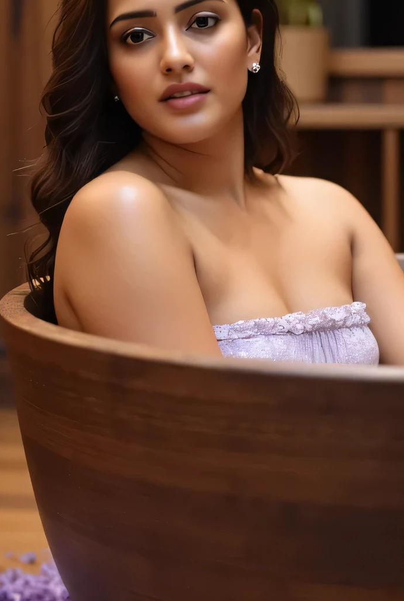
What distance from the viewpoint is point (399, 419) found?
3.84 feet

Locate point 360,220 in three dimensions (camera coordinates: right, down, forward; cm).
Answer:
(24, -12, 186)

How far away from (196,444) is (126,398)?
0.09 meters

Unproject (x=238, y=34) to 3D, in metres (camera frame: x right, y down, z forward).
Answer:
(0.05, -0.36, 1.64)

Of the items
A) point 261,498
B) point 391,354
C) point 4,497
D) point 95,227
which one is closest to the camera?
point 261,498

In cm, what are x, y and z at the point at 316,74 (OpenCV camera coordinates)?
(32, -62, 333)

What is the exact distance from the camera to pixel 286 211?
5.89 feet

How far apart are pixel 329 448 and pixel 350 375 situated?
0.08m

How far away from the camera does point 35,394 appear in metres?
1.43

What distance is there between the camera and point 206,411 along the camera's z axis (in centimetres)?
123

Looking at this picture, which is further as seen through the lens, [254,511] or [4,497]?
[4,497]

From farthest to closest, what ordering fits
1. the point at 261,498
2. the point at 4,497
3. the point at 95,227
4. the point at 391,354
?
the point at 4,497 → the point at 391,354 → the point at 95,227 → the point at 261,498

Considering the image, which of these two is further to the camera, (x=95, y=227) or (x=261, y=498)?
(x=95, y=227)

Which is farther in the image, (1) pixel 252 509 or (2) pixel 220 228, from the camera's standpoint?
(2) pixel 220 228

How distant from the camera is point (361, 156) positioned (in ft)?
11.4

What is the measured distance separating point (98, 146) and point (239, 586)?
0.66 m

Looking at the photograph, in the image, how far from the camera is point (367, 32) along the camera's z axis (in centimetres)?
346

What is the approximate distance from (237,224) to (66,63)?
1.05ft

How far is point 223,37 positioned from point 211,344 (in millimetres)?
431

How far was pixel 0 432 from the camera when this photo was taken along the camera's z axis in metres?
3.23

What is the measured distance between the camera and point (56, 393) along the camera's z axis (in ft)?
4.52

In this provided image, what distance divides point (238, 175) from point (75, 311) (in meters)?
0.35

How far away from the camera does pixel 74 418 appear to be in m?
1.36
